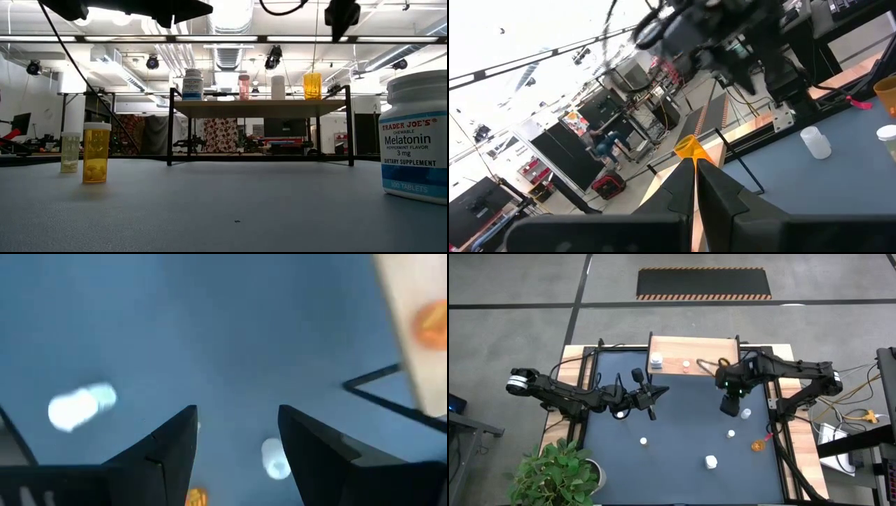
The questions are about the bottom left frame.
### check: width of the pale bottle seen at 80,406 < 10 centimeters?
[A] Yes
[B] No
[A]

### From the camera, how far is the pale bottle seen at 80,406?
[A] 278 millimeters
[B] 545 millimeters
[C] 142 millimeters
[A]

